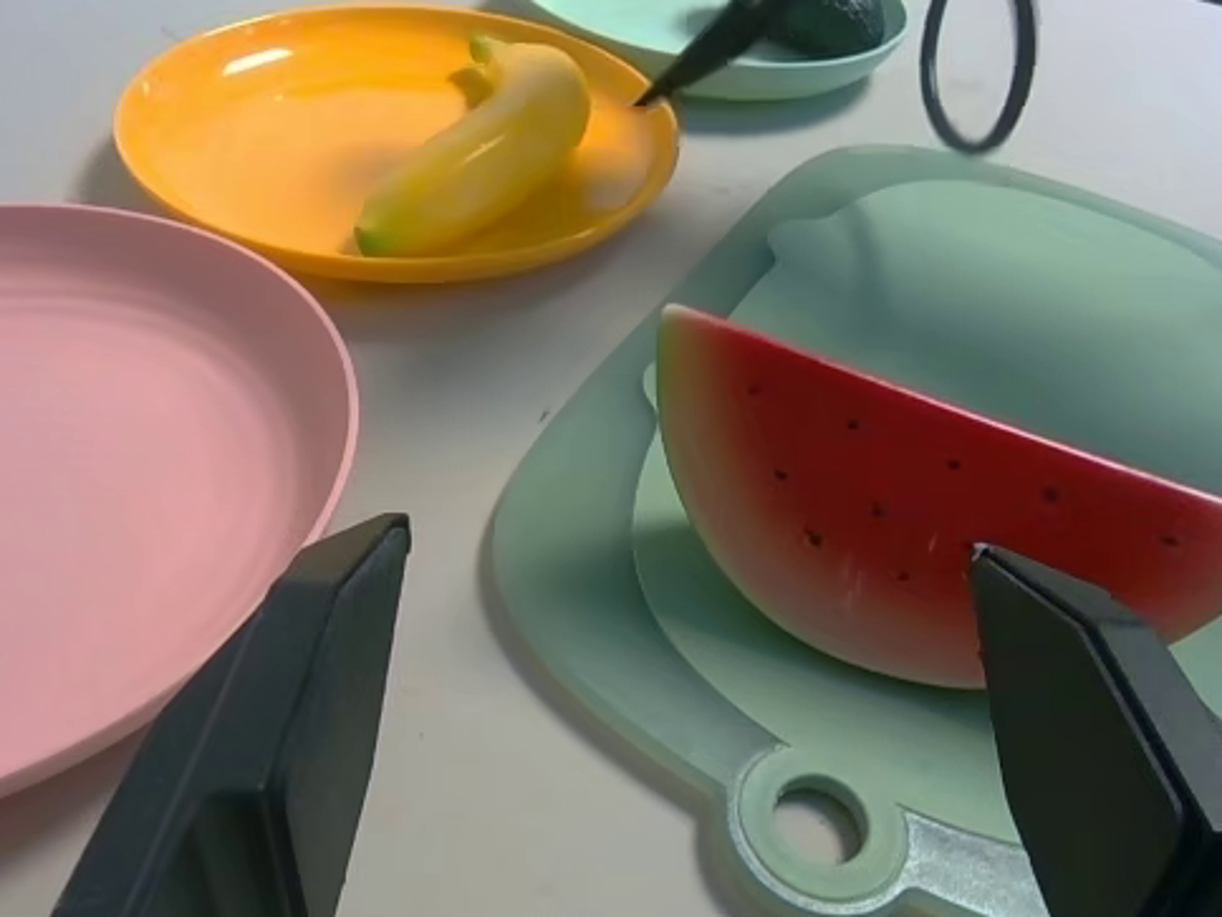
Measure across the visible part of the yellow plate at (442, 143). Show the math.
Real size ~ 19.3 cm
Edge pixels: (117, 143), (675, 143)
Apparent size = 675 - 117 = 558 px
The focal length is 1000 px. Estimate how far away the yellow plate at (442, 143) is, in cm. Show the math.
Depth = focal length * real size / apparent size = 1000 * 19.3 / 558 = 34.6 cm
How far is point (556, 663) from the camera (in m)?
0.217
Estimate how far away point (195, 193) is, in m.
0.337
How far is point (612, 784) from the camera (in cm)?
19.9
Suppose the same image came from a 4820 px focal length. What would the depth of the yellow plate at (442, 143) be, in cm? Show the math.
Depth = focal length * real size / apparent size = 4820 * 19.3 / 558 = 166.7 cm
